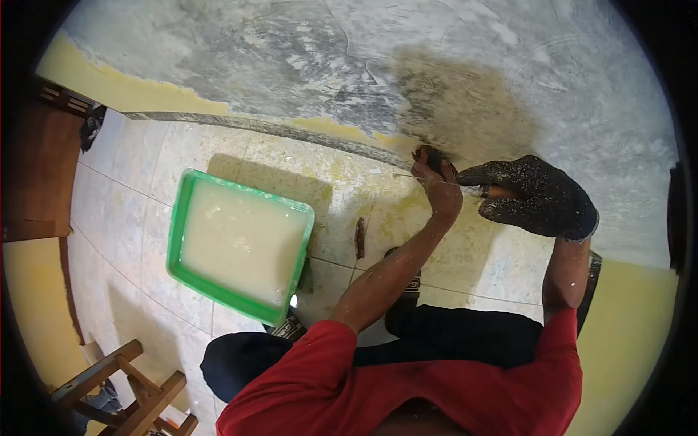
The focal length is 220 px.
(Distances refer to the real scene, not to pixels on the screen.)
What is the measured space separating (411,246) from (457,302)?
0.399 meters

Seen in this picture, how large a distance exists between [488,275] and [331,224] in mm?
527

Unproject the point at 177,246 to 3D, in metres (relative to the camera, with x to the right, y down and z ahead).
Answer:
(-0.470, 0.077, 0.495)

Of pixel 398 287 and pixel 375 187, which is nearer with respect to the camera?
pixel 398 287

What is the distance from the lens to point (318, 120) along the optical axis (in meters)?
0.423

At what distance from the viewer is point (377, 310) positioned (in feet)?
1.092

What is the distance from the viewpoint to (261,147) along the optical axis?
1.927 feet

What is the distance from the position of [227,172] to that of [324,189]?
30.1 cm

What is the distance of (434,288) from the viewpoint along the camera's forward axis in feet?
1.975

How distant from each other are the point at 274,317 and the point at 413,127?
1.627ft

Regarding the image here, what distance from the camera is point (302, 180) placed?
588mm

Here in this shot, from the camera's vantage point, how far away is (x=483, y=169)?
0.187 meters

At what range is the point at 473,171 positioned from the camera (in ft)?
0.651

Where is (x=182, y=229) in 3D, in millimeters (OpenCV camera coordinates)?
(-453, 29, 506)

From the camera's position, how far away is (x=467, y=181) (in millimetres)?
208

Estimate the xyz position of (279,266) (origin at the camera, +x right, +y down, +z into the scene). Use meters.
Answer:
(-0.160, 0.118, 0.525)

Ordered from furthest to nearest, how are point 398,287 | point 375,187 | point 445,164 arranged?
point 375,187 > point 445,164 > point 398,287

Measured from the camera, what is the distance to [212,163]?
1.923ft

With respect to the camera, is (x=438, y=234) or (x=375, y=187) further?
(x=375, y=187)

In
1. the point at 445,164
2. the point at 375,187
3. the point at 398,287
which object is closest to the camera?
the point at 398,287

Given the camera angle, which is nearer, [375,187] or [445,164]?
[445,164]

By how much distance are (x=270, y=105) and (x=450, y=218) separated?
0.400 m

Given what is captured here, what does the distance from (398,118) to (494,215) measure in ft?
0.705
